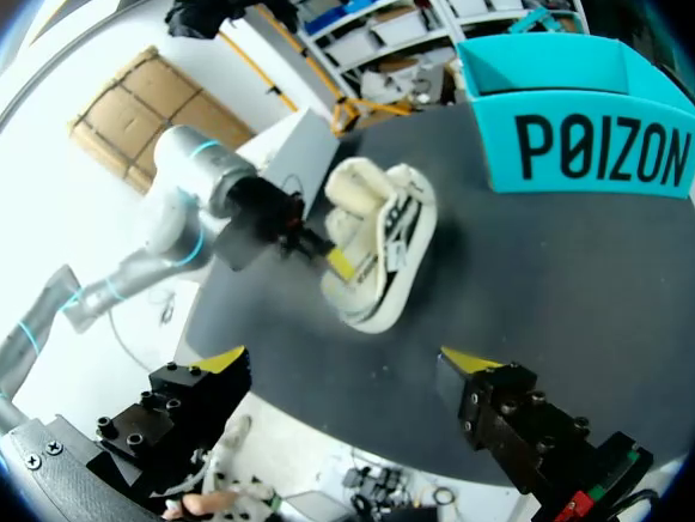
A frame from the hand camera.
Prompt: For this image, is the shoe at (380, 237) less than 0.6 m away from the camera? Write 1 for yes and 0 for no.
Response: 1

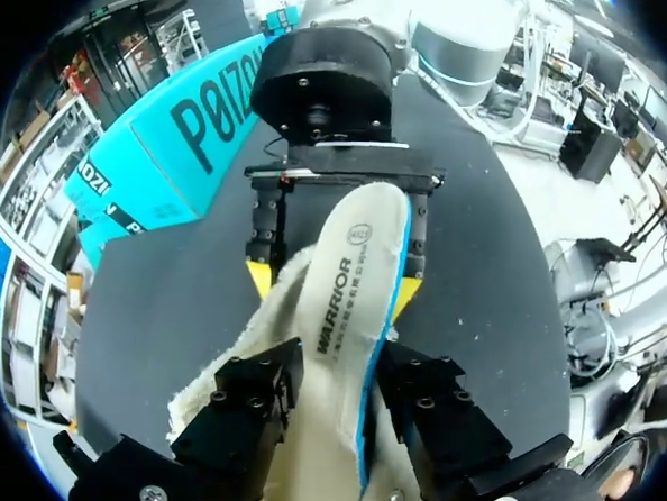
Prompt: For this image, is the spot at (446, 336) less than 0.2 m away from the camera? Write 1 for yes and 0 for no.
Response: 1

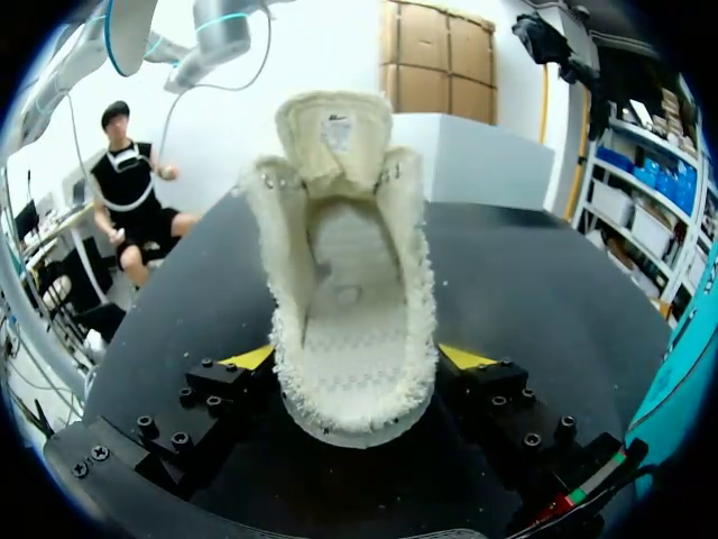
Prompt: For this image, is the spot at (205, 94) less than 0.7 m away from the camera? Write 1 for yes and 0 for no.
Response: 0

